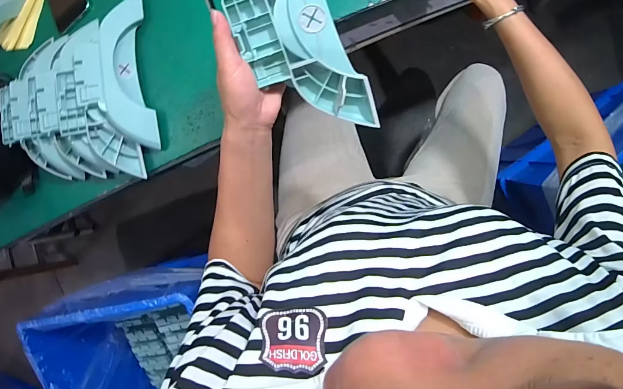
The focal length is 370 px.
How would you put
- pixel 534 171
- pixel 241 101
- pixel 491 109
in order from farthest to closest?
pixel 534 171
pixel 491 109
pixel 241 101

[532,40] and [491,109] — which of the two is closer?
[532,40]

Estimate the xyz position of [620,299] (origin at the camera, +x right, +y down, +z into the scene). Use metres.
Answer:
(0.227, 0.088, 0.192)

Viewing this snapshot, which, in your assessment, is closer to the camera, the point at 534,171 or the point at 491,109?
the point at 491,109

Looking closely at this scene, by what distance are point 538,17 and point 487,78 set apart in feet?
2.490

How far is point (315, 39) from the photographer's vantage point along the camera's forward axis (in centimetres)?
34.1

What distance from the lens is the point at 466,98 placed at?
65.5cm

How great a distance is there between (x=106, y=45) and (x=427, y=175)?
0.569 m

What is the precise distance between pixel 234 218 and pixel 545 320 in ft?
1.055

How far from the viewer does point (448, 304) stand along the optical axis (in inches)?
10.18

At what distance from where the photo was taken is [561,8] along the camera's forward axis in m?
1.005

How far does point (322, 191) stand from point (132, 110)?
342 mm

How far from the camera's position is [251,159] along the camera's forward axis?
0.375 meters

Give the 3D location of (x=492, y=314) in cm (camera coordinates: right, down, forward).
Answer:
(13.2, 9.2, 23.9)

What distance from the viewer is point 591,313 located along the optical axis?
0.201 meters

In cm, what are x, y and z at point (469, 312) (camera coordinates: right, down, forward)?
(11.6, 9.0, 24.5)

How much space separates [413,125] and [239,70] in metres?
0.932

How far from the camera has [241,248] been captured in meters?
0.411

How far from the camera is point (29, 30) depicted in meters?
0.504

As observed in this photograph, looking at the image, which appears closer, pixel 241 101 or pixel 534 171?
pixel 241 101

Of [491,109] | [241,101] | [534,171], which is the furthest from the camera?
[534,171]

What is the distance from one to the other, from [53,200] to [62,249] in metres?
1.111

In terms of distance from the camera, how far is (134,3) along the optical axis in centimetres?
46.2
